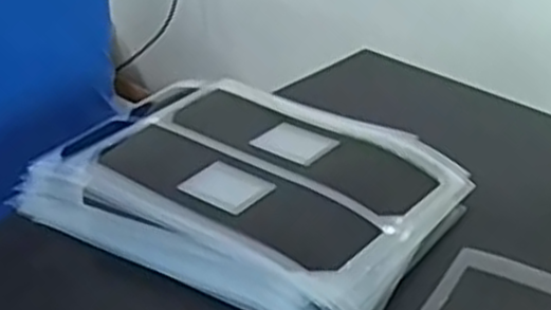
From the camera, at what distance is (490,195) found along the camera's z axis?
3.759 feet

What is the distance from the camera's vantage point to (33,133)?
986mm

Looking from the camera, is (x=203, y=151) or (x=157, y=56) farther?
(x=157, y=56)

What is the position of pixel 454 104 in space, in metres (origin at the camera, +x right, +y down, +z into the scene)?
(0.233, -0.066, 1.080)

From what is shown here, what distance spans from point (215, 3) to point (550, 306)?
1182 millimetres

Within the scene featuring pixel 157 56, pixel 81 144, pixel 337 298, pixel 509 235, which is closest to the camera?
pixel 337 298

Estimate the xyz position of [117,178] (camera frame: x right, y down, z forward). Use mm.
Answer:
(-133, 20, 713)

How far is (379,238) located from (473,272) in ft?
0.27

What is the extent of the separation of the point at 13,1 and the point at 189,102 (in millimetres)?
268

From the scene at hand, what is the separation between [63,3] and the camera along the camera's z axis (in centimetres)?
96.0

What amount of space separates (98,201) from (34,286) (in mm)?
88

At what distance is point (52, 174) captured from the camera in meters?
0.73

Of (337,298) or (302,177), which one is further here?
(302,177)

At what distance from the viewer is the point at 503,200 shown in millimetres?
1153

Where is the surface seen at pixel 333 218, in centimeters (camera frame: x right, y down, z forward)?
(4.6, 5.0, 65.7)

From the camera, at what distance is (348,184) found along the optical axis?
27.05 inches

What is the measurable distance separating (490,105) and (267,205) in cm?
52.1

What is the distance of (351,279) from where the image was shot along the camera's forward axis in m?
0.61

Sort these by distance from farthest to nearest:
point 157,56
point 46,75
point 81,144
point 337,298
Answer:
point 157,56 > point 46,75 > point 81,144 > point 337,298

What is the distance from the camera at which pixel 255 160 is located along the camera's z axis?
2.343 ft

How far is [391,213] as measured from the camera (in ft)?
2.18

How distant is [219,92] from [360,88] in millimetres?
265
